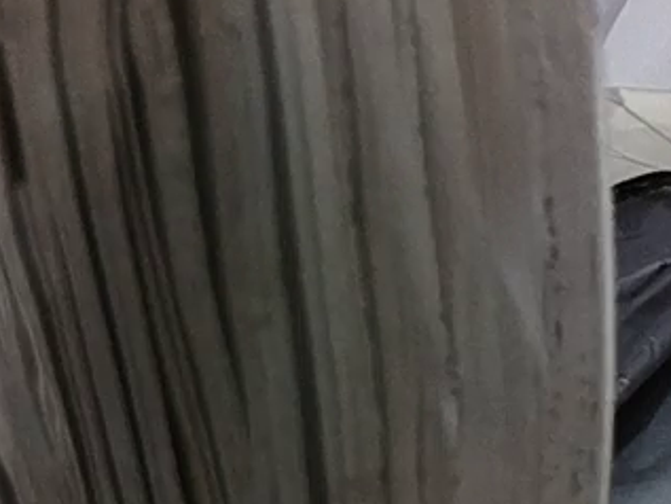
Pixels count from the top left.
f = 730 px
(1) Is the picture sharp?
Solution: No, it is soft and blurry, with fairly dim lighting.
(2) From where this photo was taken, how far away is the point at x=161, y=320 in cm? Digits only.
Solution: 5.1
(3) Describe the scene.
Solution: A greyish-brown surface with long, dark, roughly vertical streaks fills most of the view. Along the right side, past its pale edge, there is a whitish area at the top and something dark and creased-looking below it.
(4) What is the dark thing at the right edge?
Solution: Something blackish and creased, unclear what
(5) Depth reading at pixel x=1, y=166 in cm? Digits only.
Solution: 4.8
